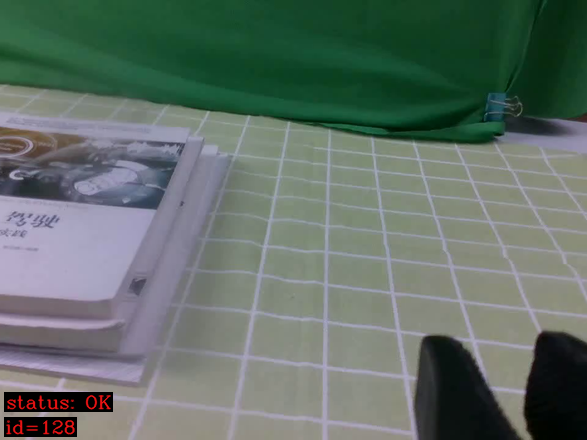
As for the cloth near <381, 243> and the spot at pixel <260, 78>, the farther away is the spot at pixel <260, 78>.
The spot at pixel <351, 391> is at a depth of 29.4 centimeters.
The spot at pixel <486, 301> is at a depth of 37.0 centimeters.
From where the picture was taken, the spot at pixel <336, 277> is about 37.9 centimeters away.
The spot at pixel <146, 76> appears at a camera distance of 63.7 centimeters.
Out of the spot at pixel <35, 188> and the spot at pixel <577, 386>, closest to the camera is the spot at pixel <577, 386>.
